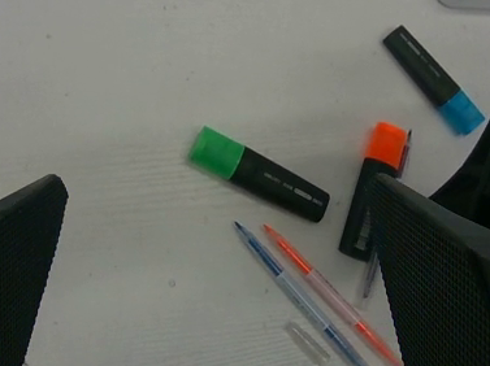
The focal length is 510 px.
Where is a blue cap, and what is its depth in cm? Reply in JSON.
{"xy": [459, 112], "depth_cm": 41.1}
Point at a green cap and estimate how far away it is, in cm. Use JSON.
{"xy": [217, 153], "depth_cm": 34.4}
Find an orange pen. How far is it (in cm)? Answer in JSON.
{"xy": [315, 278], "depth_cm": 34.9}
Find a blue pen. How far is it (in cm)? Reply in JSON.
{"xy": [286, 283], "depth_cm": 34.1}
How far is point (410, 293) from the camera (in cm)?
11.8
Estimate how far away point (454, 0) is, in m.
0.446
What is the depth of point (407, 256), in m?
0.121
